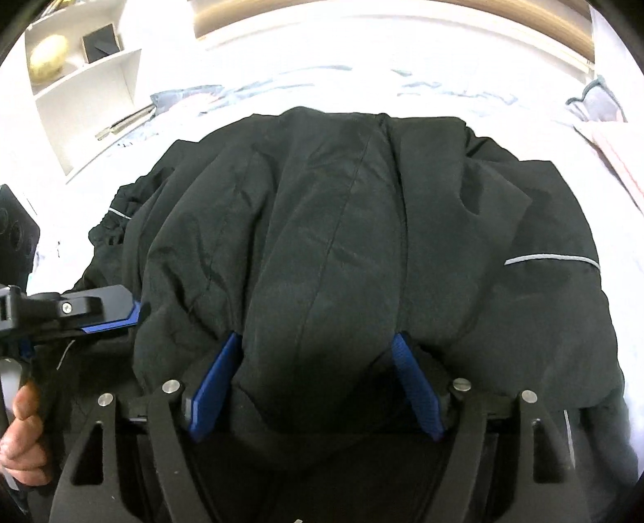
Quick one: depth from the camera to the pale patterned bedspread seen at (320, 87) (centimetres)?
53
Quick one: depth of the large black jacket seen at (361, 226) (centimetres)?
12
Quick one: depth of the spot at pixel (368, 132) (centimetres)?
16
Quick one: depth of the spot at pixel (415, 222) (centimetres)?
13
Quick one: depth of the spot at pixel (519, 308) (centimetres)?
10
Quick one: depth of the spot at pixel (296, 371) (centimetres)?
9
